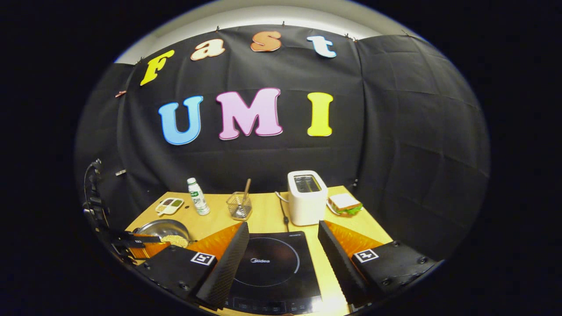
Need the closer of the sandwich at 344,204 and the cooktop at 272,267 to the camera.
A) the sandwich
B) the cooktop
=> B)
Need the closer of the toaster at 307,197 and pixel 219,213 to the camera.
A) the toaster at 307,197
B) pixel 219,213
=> A)
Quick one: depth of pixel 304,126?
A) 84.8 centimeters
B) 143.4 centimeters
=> A)
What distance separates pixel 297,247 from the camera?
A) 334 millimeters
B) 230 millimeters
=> A)
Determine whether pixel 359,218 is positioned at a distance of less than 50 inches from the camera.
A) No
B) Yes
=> B)
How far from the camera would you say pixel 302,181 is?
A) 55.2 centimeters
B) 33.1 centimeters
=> A)
